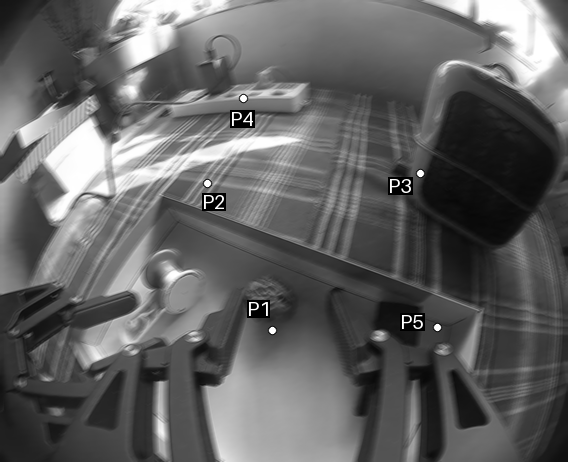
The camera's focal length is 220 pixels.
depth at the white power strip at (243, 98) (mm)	293
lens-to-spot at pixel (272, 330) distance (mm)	127
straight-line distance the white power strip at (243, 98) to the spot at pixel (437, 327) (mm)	360
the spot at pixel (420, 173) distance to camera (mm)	140
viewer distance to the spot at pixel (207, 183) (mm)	213
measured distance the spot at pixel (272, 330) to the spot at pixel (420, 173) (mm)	152
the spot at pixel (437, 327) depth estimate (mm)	111
